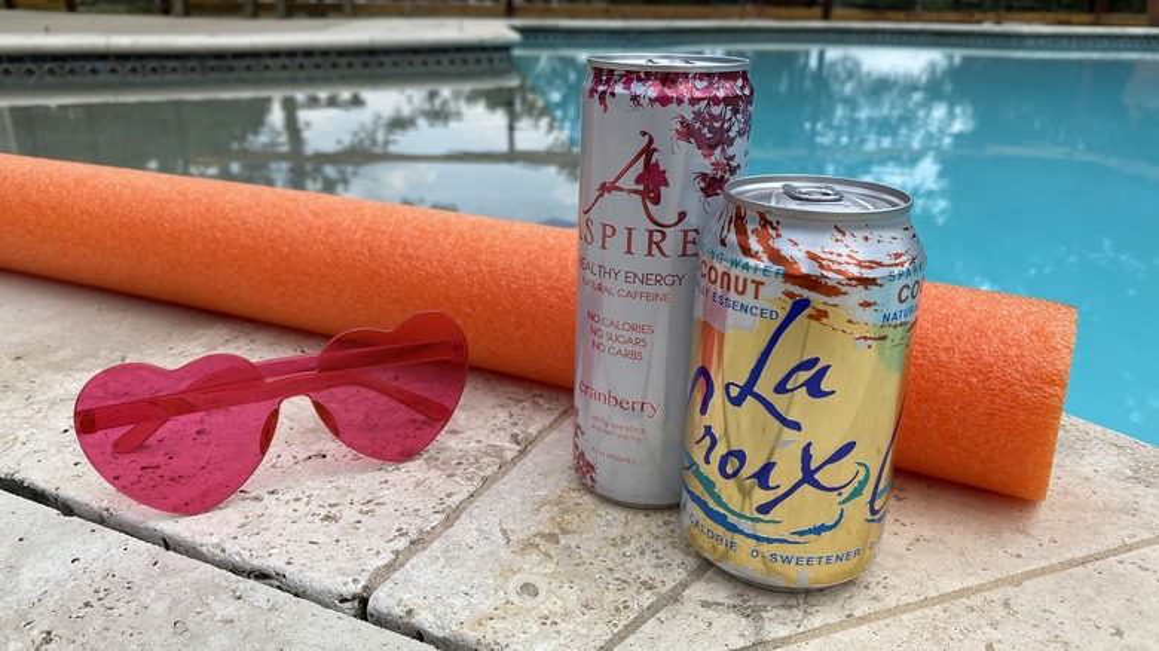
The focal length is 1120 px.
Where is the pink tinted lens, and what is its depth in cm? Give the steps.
Position in the image: (176, 440)
Edges: (78, 428), (266, 440)
Size in pixels = sqrt((266 - 78)^2 + (440 - 428)^2) = 188 px
Physical size: about 6.2 cm
Distance = focal length * physical size / size in pixels = 1120 * 6.2 / 188 = 36.9 cm
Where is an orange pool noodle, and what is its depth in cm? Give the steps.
Position in the image: (987, 388)
Edges: (976, 485), (996, 292)
Size in pixels = sqrt((996 - 976)^2 + (485 - 292)^2) = 194 px
Physical size: about 6.5 cm
Distance = focal length * physical size / size in pixels = 1120 * 6.5 / 194 = 37.5 cm
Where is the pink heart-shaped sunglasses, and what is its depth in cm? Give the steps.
Position in the image: (245, 399)
Edges: (82, 449), (465, 366)
Size in pixels = sqrt((465 - 82)^2 + (449 - 366)^2) = 392 px
Physical size: about 13.2 cm
Distance = focal length * physical size / size in pixels = 1120 * 13.2 / 392 = 37.7 cm
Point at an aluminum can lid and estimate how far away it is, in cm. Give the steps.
Position in the image: (817, 196)
Edges: (725, 190), (911, 204)
Size in pixels = sqrt((911 - 725)^2 + (204 - 190)^2) = 187 px
Physical size: about 5.4 cm
Distance = focal length * physical size / size in pixels = 1120 * 5.4 / 187 = 32.3 cm
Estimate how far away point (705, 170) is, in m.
0.339
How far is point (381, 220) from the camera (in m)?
0.481
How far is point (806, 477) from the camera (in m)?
0.319
